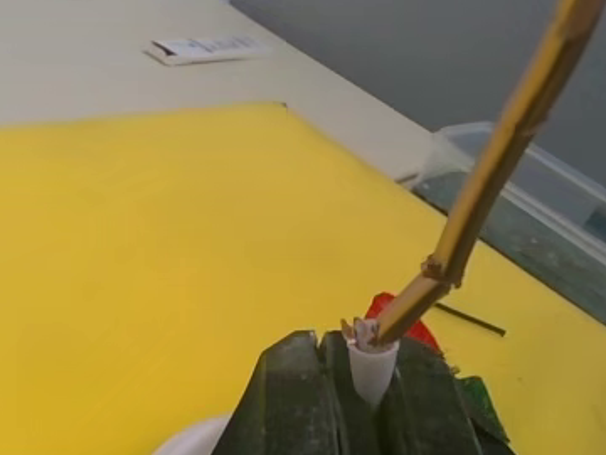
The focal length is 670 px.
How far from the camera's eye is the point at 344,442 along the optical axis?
64mm

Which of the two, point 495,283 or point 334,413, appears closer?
point 334,413

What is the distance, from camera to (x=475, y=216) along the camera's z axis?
2.59 inches

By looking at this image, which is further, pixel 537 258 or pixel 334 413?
pixel 537 258

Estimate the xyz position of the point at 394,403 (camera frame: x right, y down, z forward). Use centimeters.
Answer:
(1.0, 1.9, 7.0)

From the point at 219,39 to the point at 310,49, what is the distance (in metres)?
0.19

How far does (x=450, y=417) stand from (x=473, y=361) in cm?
30.6

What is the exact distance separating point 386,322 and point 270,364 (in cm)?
1.4

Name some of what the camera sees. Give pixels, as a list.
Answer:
- cake [419, 336]

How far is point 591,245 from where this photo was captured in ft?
1.53

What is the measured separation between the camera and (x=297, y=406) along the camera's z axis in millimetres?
67

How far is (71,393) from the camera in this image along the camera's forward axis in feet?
0.77

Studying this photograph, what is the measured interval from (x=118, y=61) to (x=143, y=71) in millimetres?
22

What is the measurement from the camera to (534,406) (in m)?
0.35

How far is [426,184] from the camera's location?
0.54 meters

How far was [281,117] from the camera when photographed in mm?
555

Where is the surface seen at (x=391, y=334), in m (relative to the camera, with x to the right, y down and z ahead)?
(0.010, 0.012, 0.076)
